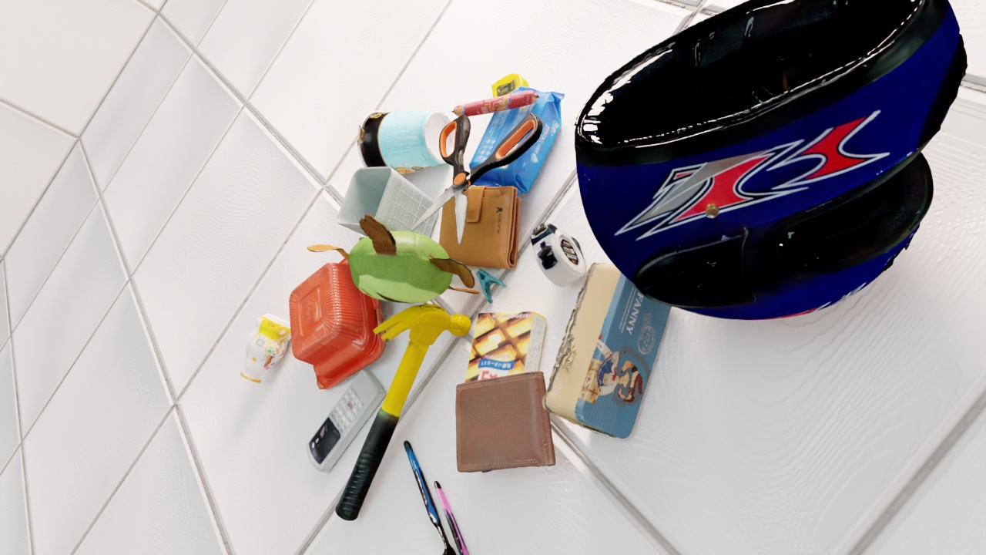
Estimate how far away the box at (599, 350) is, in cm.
72.5
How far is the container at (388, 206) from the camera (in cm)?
102.5
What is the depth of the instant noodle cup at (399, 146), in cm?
107.5
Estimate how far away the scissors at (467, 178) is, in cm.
91.7
